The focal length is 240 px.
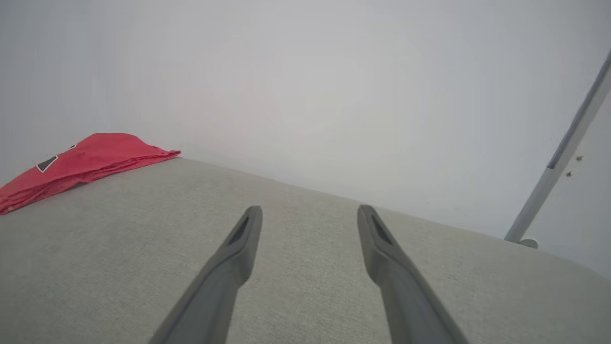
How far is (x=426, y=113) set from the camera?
0.489 meters

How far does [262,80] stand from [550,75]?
56.3 cm

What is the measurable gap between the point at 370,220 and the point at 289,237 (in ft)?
0.837

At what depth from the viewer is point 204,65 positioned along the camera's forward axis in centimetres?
61.6

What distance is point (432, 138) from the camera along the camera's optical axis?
50.3cm

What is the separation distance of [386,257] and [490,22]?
1.711 ft

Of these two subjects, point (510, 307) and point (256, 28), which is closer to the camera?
point (510, 307)

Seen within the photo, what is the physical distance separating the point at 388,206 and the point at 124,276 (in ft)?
1.737

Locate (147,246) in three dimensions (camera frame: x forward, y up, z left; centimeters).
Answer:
(30.7, -9.8, 20.4)

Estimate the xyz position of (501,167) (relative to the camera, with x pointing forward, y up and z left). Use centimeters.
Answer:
(47.9, 0.7, -40.2)

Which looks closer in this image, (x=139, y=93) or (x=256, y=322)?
(x=256, y=322)

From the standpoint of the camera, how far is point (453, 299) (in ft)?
0.882

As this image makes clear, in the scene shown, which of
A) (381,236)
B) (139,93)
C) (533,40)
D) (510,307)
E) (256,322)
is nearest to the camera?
(381,236)

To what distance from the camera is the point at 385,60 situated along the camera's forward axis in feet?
1.563

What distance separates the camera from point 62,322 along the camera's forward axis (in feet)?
0.744

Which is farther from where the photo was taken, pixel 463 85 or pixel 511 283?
pixel 463 85

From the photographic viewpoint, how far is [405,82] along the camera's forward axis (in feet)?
1.576

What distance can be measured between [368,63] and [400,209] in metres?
0.347

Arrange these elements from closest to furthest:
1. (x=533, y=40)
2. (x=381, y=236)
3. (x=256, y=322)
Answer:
1. (x=381, y=236)
2. (x=256, y=322)
3. (x=533, y=40)

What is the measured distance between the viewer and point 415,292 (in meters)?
0.065

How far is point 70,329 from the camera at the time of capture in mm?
222

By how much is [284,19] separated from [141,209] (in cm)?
46.2

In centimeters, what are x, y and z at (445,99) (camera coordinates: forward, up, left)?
(46.8, 14.3, -27.8)
